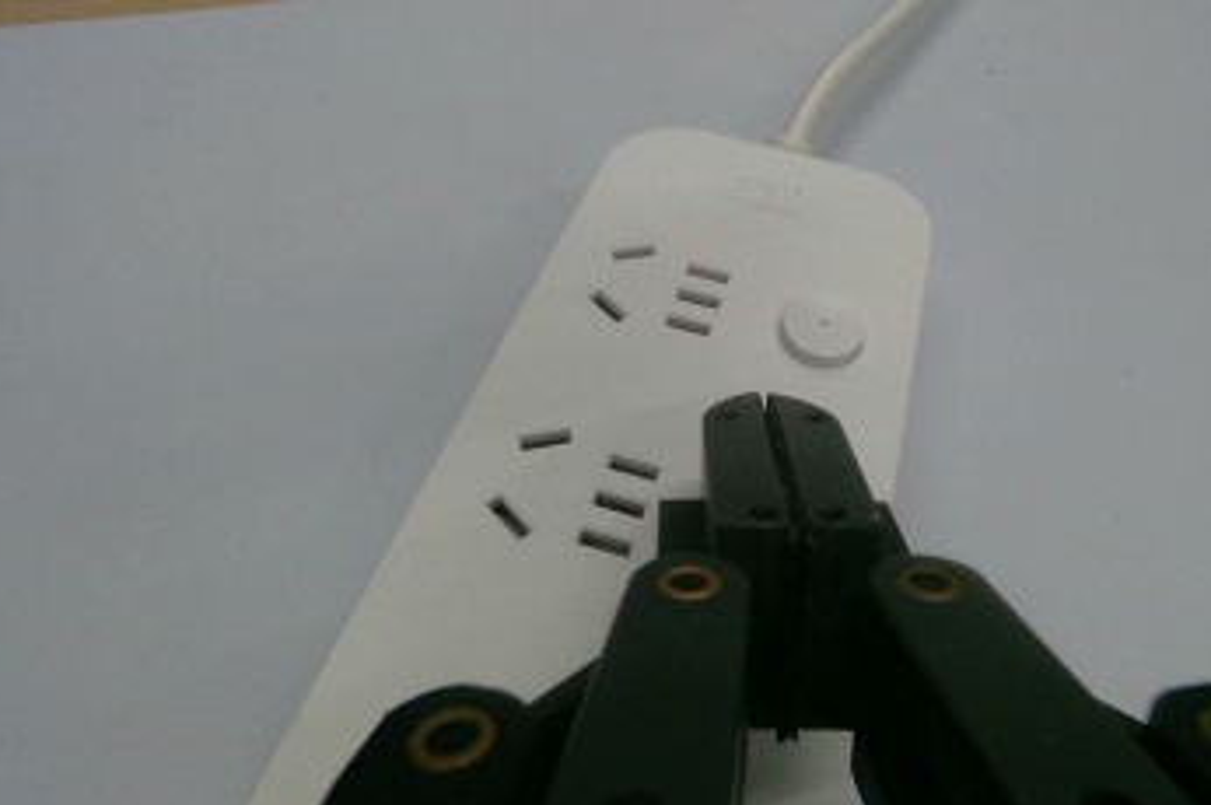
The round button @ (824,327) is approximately 14 mm in width.
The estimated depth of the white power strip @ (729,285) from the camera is 137 mm.
